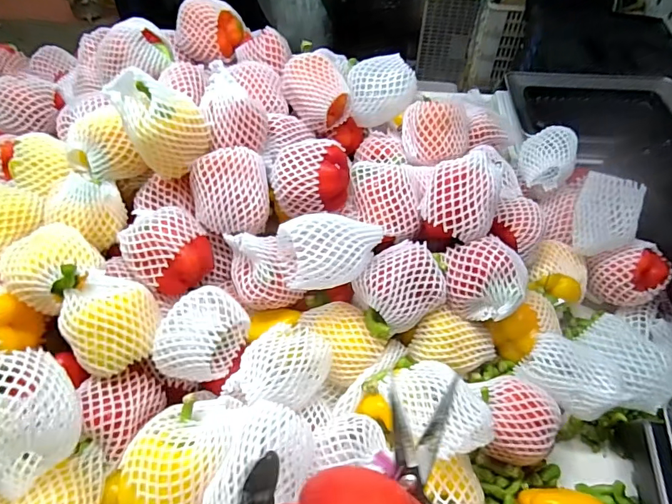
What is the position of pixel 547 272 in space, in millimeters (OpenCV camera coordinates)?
(294, 30, 621)

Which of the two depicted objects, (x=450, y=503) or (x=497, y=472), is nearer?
(x=450, y=503)

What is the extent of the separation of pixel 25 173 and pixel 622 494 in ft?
2.723

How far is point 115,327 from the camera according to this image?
1.517 ft

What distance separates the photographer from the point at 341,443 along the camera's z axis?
0.423 m

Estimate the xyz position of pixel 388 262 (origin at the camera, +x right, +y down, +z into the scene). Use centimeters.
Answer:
(6.3, 1.5, 53.8)

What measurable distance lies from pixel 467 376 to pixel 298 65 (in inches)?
19.62

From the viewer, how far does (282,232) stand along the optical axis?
51.7 cm

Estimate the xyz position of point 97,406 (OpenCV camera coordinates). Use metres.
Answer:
(-0.250, 0.163, 0.449)

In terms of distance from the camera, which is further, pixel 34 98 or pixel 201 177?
pixel 34 98

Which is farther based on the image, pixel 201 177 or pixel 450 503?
pixel 201 177

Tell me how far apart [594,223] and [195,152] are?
535mm

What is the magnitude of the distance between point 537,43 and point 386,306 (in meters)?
1.292

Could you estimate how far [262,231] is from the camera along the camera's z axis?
0.606m

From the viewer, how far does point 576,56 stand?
4.787ft

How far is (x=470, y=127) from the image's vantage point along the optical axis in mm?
700

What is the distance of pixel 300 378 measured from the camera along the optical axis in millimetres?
496

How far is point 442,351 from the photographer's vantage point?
551 millimetres

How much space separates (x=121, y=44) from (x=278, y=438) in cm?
59.4

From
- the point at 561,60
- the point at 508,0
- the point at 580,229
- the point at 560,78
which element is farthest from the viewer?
the point at 508,0

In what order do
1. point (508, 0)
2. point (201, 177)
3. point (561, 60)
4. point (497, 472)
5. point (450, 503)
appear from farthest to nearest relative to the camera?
point (508, 0)
point (561, 60)
point (201, 177)
point (497, 472)
point (450, 503)

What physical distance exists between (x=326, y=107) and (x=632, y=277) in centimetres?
47.9

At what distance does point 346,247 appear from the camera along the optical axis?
1.665 feet
